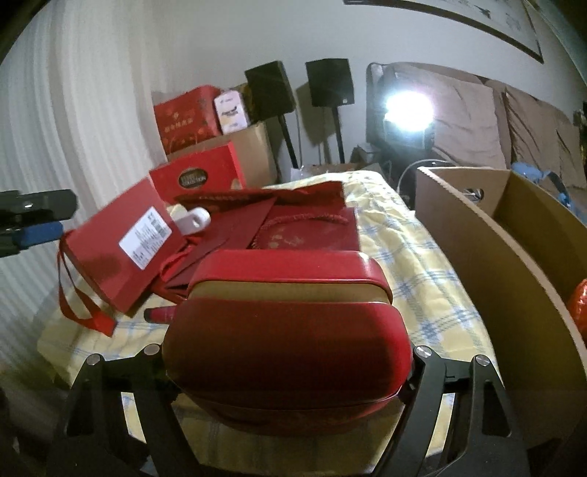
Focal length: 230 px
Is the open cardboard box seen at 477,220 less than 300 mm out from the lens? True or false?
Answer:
true
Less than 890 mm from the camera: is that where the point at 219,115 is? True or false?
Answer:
true
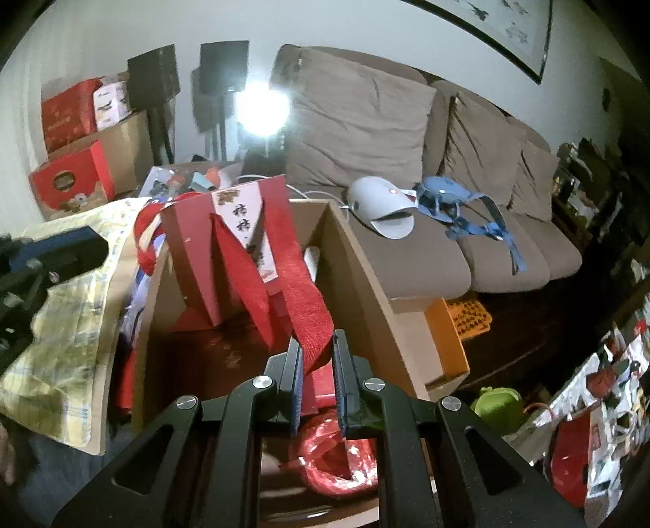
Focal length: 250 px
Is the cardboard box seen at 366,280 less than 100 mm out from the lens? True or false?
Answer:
false
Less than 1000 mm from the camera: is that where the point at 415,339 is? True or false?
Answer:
true
